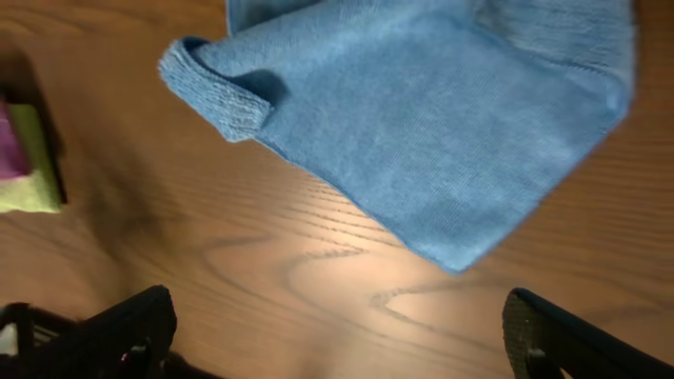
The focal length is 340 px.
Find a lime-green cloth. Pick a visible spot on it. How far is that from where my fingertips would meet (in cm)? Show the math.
Where the fingertips would meet: at (333, 313), depth ≈ 9.5 cm
Lime-green cloth: at (28, 194), depth ≈ 39.8 cm
Forward = object depth - fingertip depth = 39.8 - 9.5 = 30.3 cm
Right of the fingertips ≈ -35.9 cm
Down from the fingertips ≈ -2.8 cm
Straight-line distance = √(forward² + right² + down²) = √(30.3² + (-35.9)² + (-2.8)²) = 47.1 cm
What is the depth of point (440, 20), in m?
0.216
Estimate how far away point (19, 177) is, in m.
0.387
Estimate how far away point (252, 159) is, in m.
0.298
